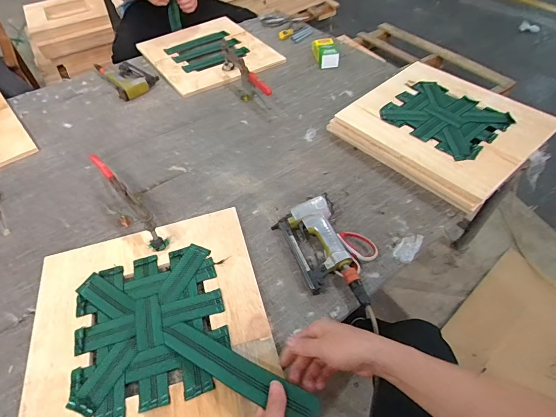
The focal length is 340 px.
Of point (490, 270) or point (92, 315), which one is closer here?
point (92, 315)

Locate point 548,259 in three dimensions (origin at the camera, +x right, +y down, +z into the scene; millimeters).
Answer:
(993, 187, 1220)

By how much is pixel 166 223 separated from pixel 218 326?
28.5cm

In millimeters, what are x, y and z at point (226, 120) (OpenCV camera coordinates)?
(-156, -267, 1032)

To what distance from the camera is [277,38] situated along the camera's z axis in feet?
4.391

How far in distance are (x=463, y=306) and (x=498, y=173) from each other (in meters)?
0.604

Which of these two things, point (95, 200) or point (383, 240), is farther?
point (95, 200)

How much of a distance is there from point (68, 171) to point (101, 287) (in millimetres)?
397

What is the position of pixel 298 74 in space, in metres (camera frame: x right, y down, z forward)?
(0.072, -0.463, 1.172)

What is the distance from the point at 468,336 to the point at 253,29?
1390 mm

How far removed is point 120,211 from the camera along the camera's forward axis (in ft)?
2.625

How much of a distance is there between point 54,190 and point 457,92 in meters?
1.097

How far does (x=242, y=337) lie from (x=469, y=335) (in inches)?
33.99

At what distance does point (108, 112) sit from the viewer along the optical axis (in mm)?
1050

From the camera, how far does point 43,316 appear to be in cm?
62.8

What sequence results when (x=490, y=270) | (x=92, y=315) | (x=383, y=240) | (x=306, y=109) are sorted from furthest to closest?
(x=490, y=270), (x=306, y=109), (x=383, y=240), (x=92, y=315)

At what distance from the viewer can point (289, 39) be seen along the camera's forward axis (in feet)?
4.369

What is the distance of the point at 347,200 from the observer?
0.798m

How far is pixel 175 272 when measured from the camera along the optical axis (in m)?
0.678

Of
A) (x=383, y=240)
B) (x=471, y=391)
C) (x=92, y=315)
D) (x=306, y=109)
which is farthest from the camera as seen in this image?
(x=306, y=109)

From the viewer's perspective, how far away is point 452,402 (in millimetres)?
408

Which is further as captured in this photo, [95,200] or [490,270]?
[490,270]

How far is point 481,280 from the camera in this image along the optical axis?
1.215 meters
